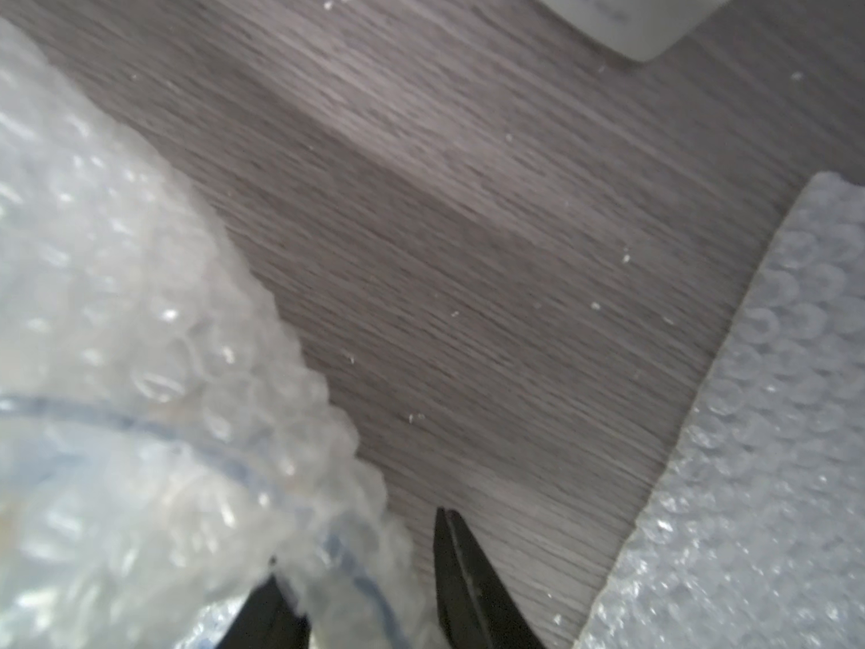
Say whether the arm needs to shift left or right to align with the bubble wrap located at [790, 542]. Reply in plain English. -> The bubble wrap located at [790, 542] lies to the gripper's right.
What's the along-axis gap between the gripper tips and the bubble wrap located at [790, 542]? Reply in plain English. -> Depth-wise, along the approach, the bubble wrap located at [790, 542] lies in front of the fingers by 1.0cm.
Relative to the claw's center line in the wrist camera, how far up or down is the bubble wrap located at [790, 542]? Reply in plain English. -> Viewed through the wrist-mounted camera, the bubble wrap located at [790, 542] is displaced vertically from the gripper's boresight by 1.9cm down.
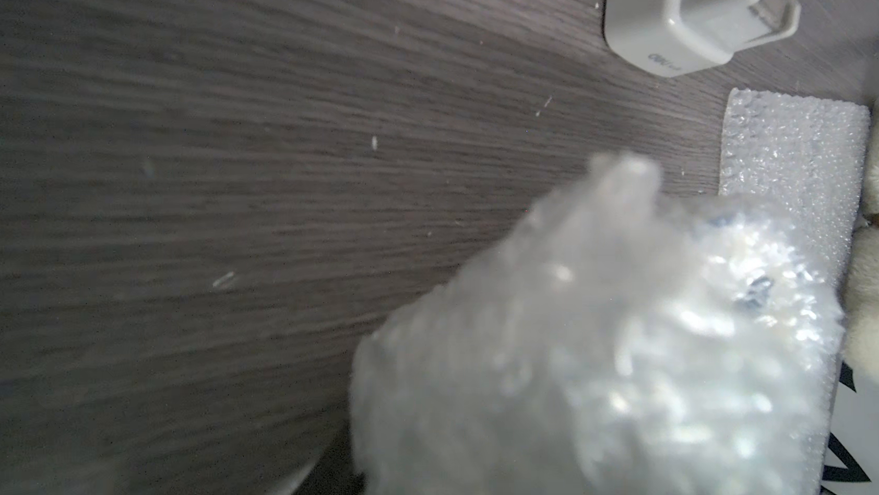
Say whether the arm needs to shift left or right to align with the bubble wrap located at [793, 140]. Reply in plain English. -> The bubble wrap located at [793, 140] lies to the gripper's right.
What's the along-axis gap between the gripper tips and the bubble wrap located at [793, 140]? Reply in plain English. -> Depth-wise, along the approach, the bubble wrap located at [793, 140] lies in front of the fingers by 16.1cm.
Relative to the claw's center line in the wrist camera, how far up or down is the bubble wrap located at [793, 140]? Reply in plain English. -> Viewed through the wrist-mounted camera, the bubble wrap located at [793, 140] is displaced vertically from the gripper's boresight by 1.5cm up.
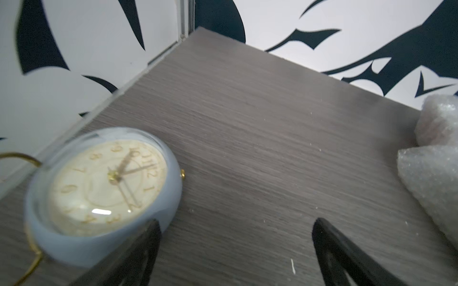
Say whether the arm needs to shift left or right to align with the pale alarm clock. Reply in plain English. -> The pale alarm clock lies to the gripper's left.
What's the along-axis gap between the gripper tips and the pale alarm clock? Reply in plain English. -> Depth-wise, along the approach, the pale alarm clock lies in front of the fingers by 1.7cm.
Relative to the claw's center line in the wrist camera, how far up or down is the pale alarm clock? Reply in plain English. -> Viewed through the wrist-mounted camera, the pale alarm clock is displaced vertically from the gripper's boresight by 1.6cm up.
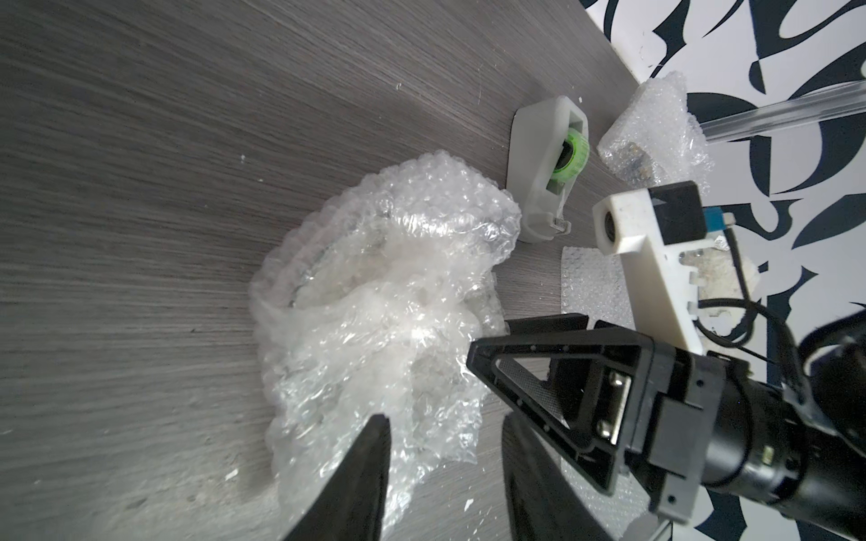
Say whether the arm needs to shift left or right to align with the bubble wrap located at [374, 301]. Reply in plain English. -> The bubble wrap located at [374, 301] lies to the gripper's left.
What's the along-axis gap between the gripper tips and the bubble wrap located at [374, 301]? Reply in plain English. -> Depth-wise, along the approach, the bubble wrap located at [374, 301] lies in front of the fingers by 6.1cm.
Relative to the claw's center line in the wrist camera, how far up or down is the bubble wrap located at [374, 301]? Reply in plain English. -> Viewed through the wrist-mounted camera, the bubble wrap located at [374, 301] is displaced vertically from the gripper's boresight by 0.6cm up.
